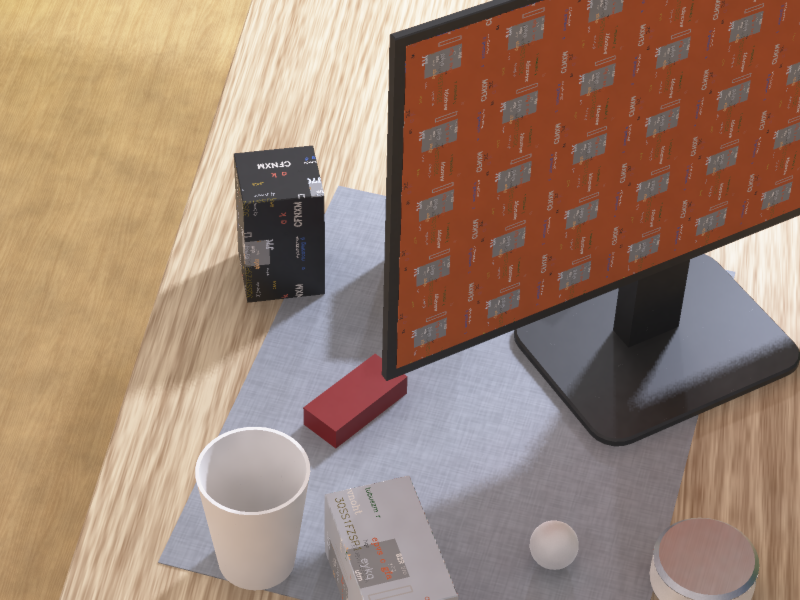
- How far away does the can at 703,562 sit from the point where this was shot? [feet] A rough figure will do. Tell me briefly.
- The depth is 5 ft.
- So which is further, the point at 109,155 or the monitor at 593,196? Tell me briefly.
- It's the point at 109,155.
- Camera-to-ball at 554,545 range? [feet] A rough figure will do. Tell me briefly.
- Somewhere near 5 ft.
